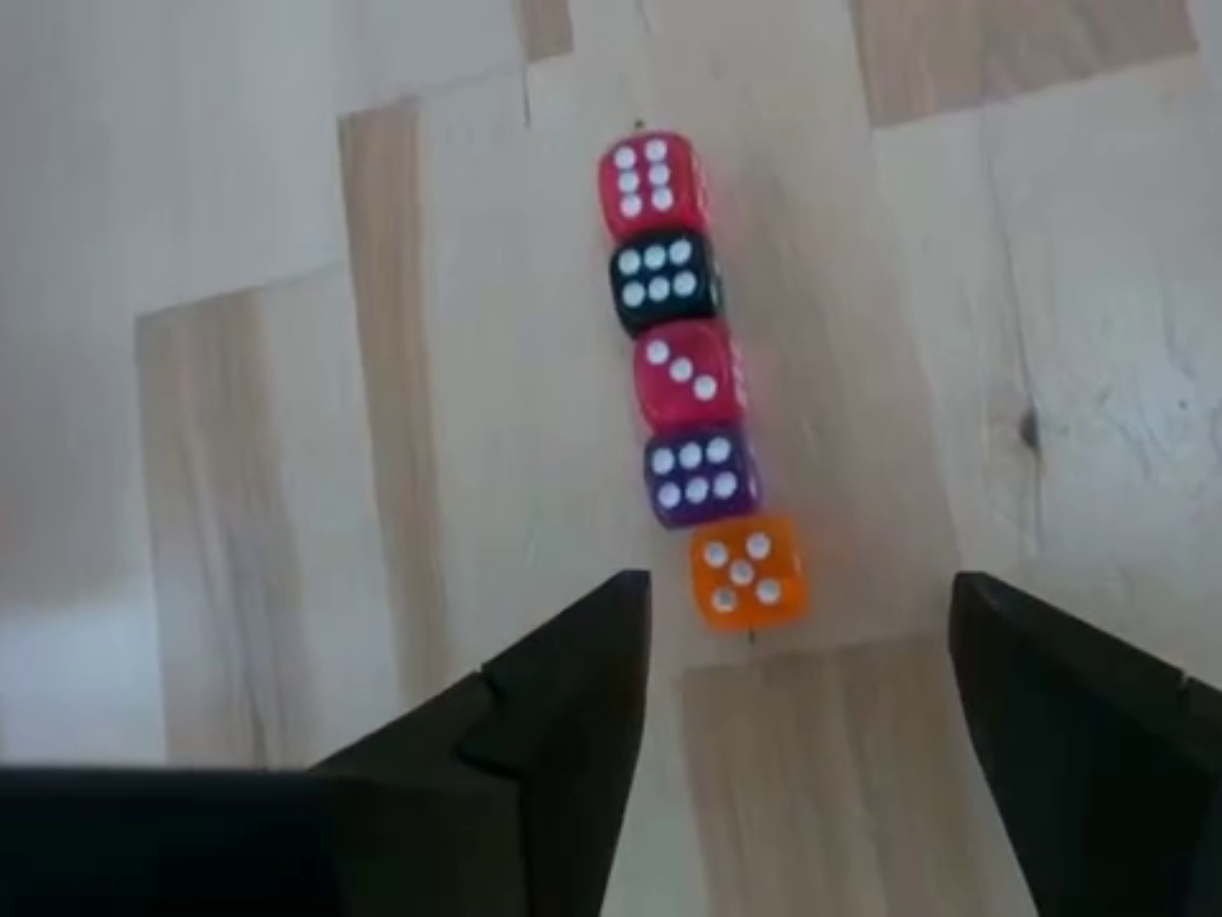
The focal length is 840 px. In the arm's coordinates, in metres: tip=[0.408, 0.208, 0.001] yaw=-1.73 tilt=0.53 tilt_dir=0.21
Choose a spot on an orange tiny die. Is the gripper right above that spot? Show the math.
Orange tiny die: pixel (742, 548)
Going straight down, the gripper lands at: (812, 605)
Error right in the picture ~ -0.009 m
Error up in the picture ~ 0.008 m
Picture right, in the arm's axes = (cos(yaw), sin(yaw)) = (cos(-1.73), sin(-1.73)) = (-0.159, -0.987)
Picture up, in the arm's axes = (-sin(yaw), cos(yaw)) = (0.987, -0.159)
Move = error right * picture right + error up * picture up = -0.009 * (-0.159, -0.987) + 0.008 * (0.987, -0.159) = (0.009, 0.008) m
New position = tip + move = (0.408, 0.208) + (0.009, 0.008) = (0.417, 0.216) m
Length of the move = sqrt(0.009**2 + 0.008**2) = 0.012 m
Lined up (within 0.02 m)? 0.012 < 0.02, so yes
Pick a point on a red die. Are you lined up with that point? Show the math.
Red die: pixel (686, 357)
Going straight down, the gripper lands at: (812, 605)
Error right in the picture ~ -0.016 m
Error up in the picture ~ 0.033 m
Picture right, in the arm's axes = (cos(yaw), sin(yaw)) = (cos(-1.73), sin(-1.73)) = (-0.159, -0.987)
Picture up, in the arm's axes = (-sin(yaw), cos(yaw)) = (0.987, -0.159)
Move = error right * picture right + error up * picture up = -0.016 * (-0.159, -0.987) + 0.033 * (0.987, -0.159) = (0.035, 0.011) m
New position = tip + move = (0.408, 0.208) + (0.035, 0.011) = (0.443, 0.219) m
Length of the move = sqrt(0.035**2 + 0.011**2) = 0.037 m
Lined up (within 0.02 m)? 0.037 >= 0.02, so no
